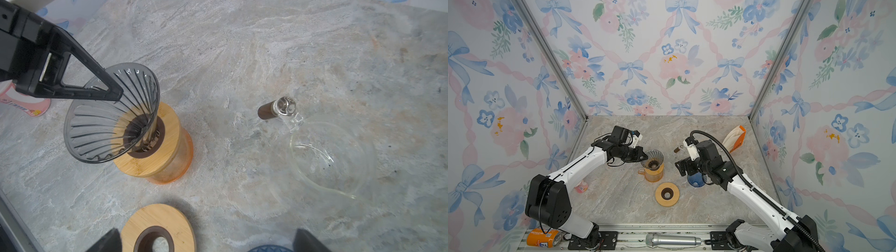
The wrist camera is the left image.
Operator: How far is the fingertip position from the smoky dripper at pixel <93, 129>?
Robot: 187 mm
